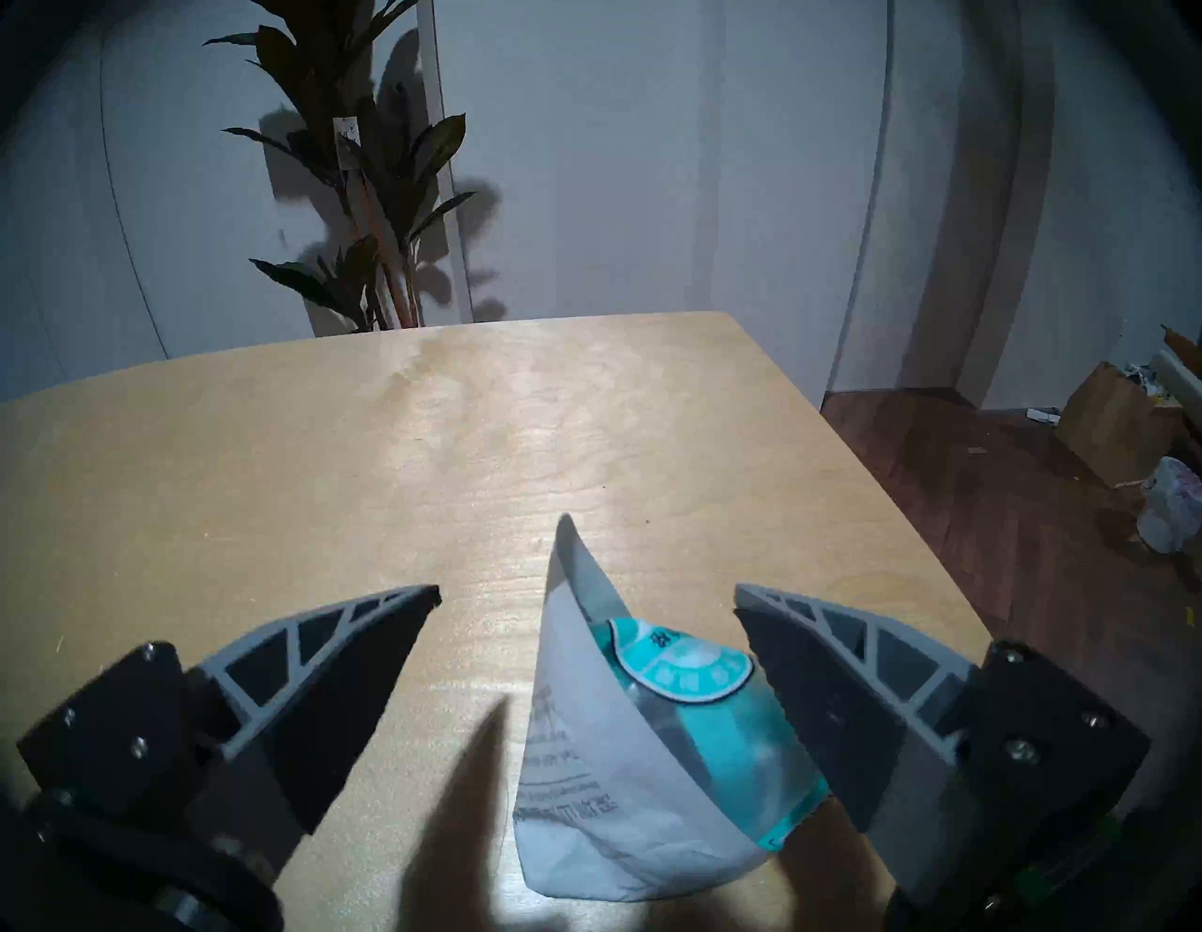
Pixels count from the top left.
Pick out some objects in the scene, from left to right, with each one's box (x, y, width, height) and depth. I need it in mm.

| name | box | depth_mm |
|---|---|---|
| green potted plant | [205, 0, 269, 331] | 820 |
| white paper packet | [513, 515, 256, 386] | 97 |
| teal plastic package | [513, 515, 314, 386] | 89 |

